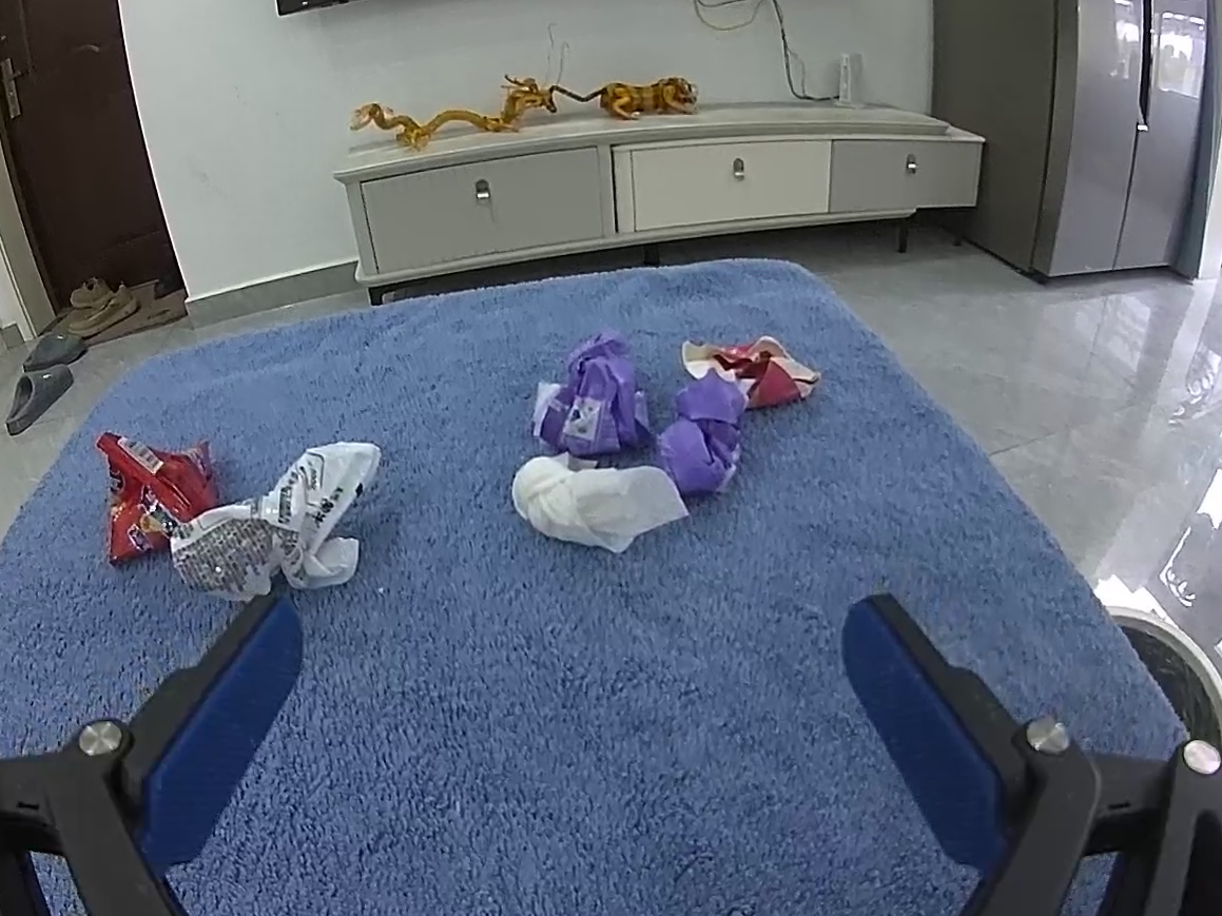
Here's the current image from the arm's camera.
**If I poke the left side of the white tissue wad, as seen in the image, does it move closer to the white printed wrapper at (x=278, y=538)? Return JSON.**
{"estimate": "no"}

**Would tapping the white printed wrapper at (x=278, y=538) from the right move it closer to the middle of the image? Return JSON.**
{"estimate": "no"}

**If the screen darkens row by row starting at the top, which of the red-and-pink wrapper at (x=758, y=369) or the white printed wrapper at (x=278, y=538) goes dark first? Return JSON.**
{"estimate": "the red-and-pink wrapper"}

